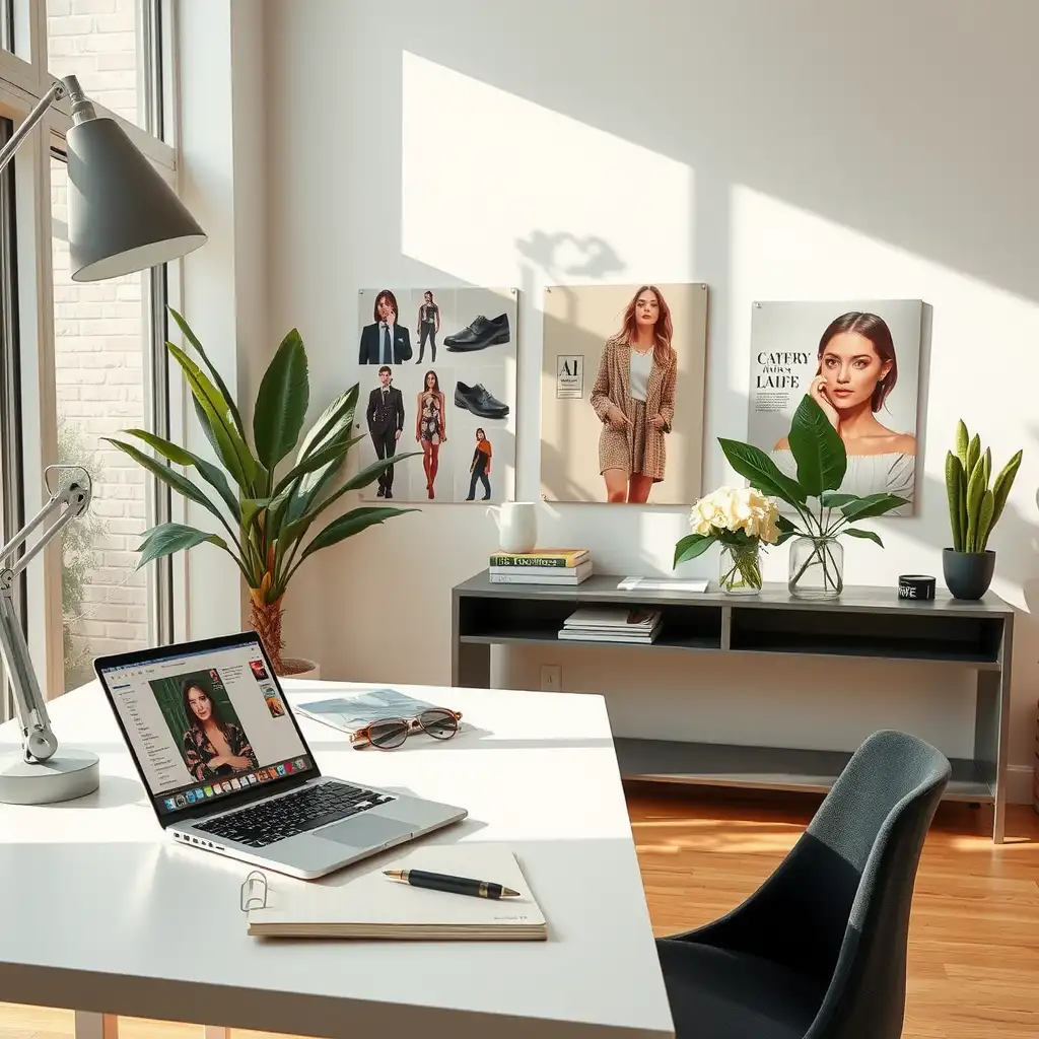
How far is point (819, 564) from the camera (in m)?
3.572
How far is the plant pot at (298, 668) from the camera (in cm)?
387.9
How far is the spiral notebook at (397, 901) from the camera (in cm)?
111.5
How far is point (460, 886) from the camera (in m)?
1.171
